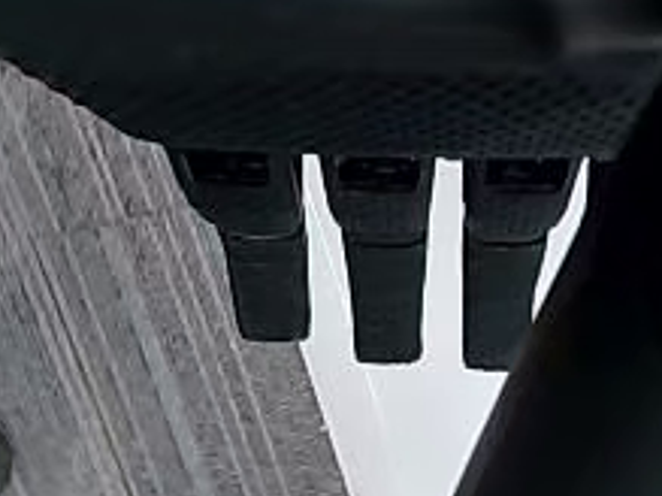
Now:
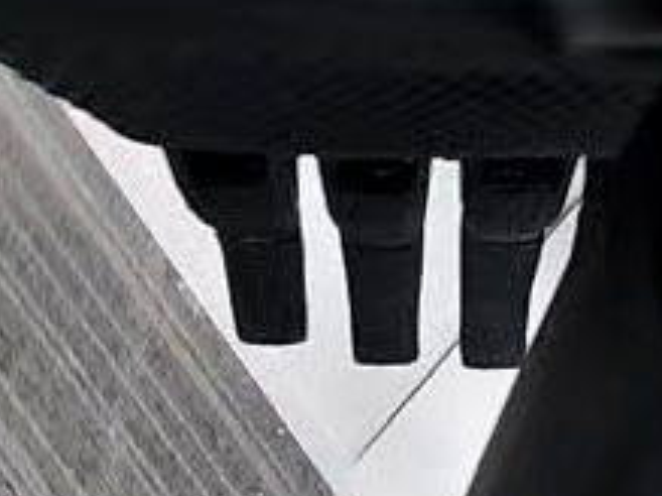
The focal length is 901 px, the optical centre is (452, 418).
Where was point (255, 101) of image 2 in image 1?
on the gripper
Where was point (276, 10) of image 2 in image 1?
on the gripper
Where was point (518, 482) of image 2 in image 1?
on the gripper
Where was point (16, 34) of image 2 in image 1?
on the gripper
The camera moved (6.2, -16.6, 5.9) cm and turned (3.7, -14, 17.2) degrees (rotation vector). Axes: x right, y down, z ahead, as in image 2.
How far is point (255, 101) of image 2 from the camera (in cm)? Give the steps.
In image 1: it moves with the camera, so can't triangulate
Depth by eye ≈ 7.3 cm
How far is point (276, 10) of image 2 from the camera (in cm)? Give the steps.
In image 1: it moves with the camera, so can't triangulate
Depth by eye ≈ 5.2 cm
